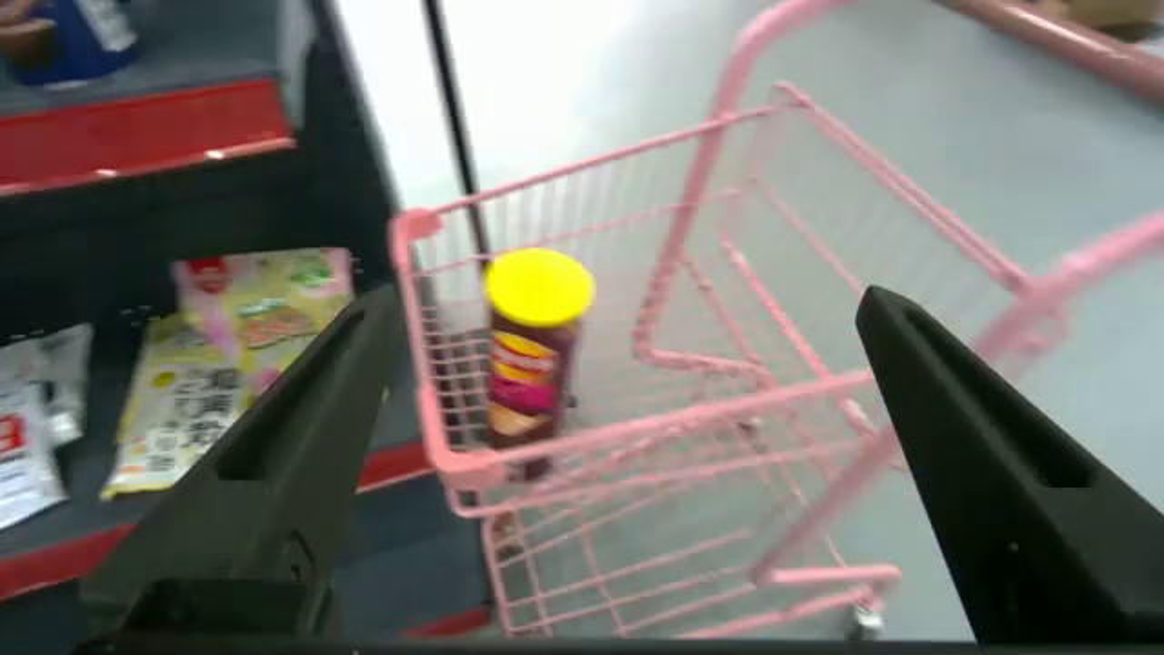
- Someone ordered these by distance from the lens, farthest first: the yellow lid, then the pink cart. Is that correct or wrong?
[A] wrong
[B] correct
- [A]
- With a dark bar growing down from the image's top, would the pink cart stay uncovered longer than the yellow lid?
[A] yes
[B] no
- [A]
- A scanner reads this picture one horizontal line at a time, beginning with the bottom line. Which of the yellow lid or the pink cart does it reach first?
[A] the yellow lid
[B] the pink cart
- [B]
